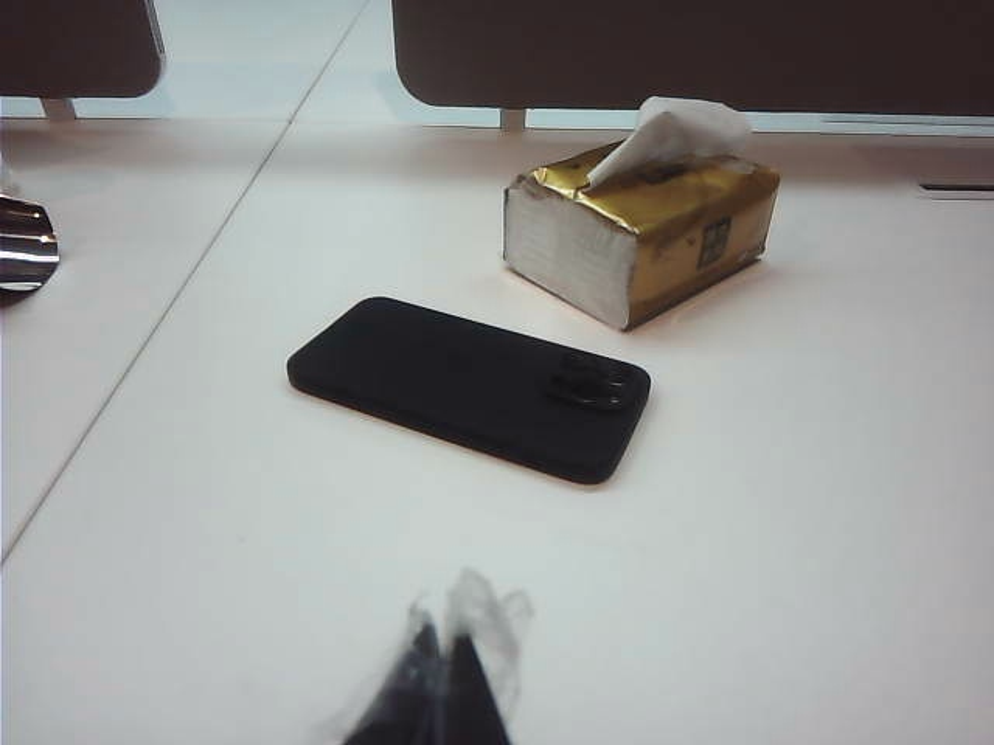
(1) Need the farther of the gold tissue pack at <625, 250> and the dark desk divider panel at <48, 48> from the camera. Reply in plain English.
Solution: The dark desk divider panel.
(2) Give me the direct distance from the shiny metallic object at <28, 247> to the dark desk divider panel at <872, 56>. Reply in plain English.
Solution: ~65.0 centimetres
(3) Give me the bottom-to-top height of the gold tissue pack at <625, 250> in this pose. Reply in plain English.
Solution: I'd say 6.3 centimetres.
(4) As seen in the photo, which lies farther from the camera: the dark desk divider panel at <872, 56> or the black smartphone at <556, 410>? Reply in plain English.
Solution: The dark desk divider panel, by depth.
